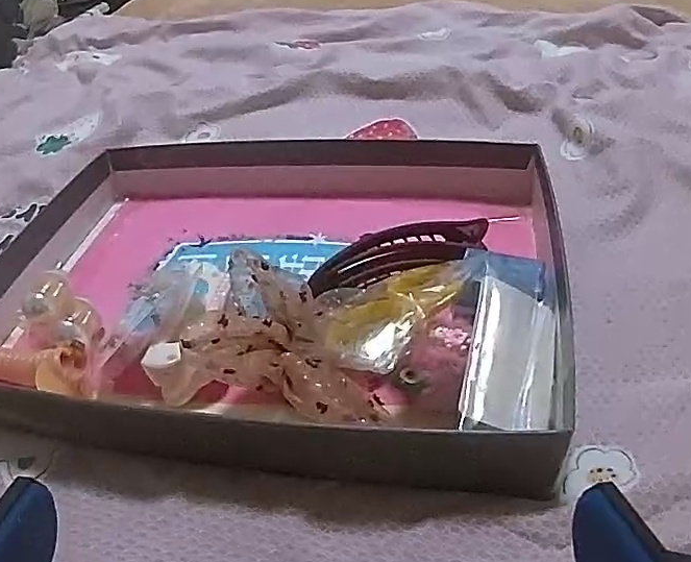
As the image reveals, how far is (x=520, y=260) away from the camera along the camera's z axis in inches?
11.99

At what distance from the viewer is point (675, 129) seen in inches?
16.33

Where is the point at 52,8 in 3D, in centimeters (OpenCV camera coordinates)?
(-89.5, -85.7, 170.9)

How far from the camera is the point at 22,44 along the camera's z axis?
1597mm

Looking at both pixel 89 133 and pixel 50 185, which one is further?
pixel 89 133

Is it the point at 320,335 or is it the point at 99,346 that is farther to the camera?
the point at 99,346

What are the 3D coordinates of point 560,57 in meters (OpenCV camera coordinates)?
(0.196, -0.203, 0.534)

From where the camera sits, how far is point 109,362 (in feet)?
0.92

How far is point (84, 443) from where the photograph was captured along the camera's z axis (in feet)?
0.87

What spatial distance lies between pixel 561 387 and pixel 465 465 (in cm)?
5.1

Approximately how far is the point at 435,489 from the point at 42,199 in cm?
36.3

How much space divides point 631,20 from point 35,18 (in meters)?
1.79

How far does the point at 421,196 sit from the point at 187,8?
30.43 inches

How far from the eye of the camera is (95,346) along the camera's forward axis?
309 mm

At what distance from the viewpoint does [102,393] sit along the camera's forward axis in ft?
0.93

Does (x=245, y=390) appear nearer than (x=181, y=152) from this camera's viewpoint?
Yes

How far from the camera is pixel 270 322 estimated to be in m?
0.28

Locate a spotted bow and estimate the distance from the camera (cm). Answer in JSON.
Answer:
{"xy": [280, 346], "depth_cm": 27.6}
